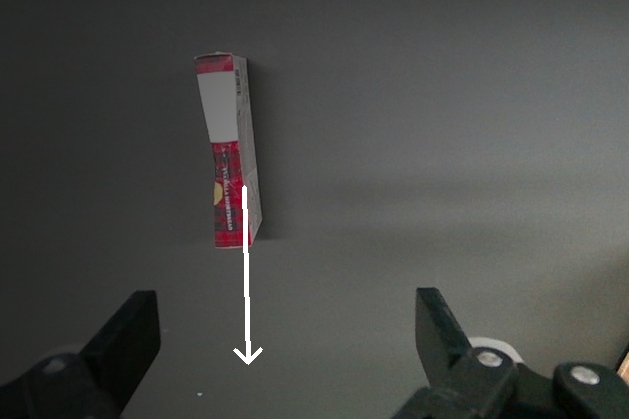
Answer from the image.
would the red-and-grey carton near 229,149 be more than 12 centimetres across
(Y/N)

N

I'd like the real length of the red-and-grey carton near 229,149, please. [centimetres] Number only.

21.5

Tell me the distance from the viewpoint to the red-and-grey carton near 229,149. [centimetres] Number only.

47.4

